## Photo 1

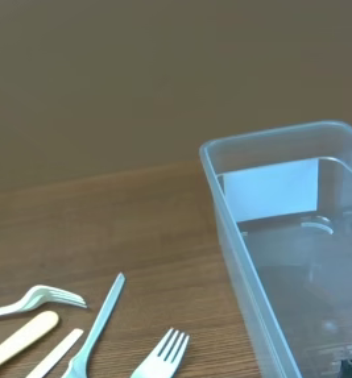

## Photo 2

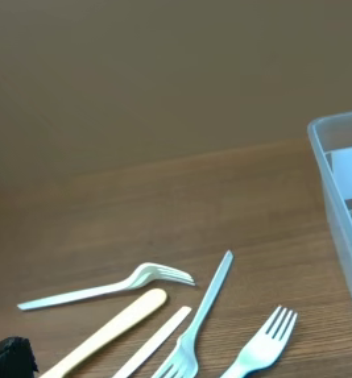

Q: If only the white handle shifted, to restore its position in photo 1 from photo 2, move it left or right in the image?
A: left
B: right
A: A
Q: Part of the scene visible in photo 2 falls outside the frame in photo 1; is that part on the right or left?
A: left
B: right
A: A
